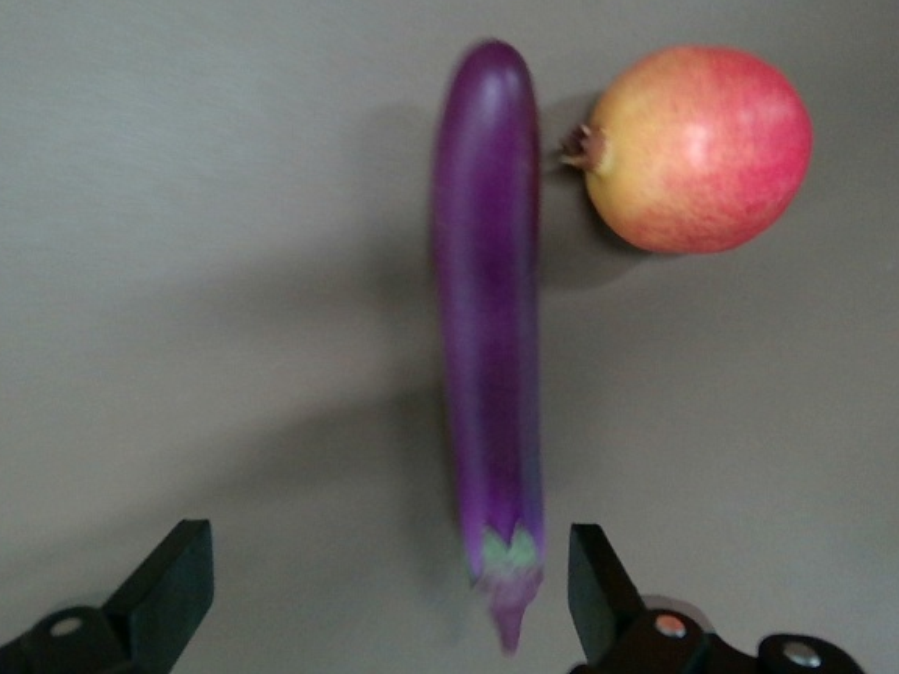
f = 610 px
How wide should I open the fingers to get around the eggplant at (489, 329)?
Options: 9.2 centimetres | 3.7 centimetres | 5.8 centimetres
3.7 centimetres
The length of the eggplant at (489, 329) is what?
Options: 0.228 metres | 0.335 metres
0.228 metres
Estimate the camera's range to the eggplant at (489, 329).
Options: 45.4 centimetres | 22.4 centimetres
22.4 centimetres
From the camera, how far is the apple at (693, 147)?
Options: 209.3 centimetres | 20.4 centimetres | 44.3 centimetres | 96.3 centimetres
20.4 centimetres
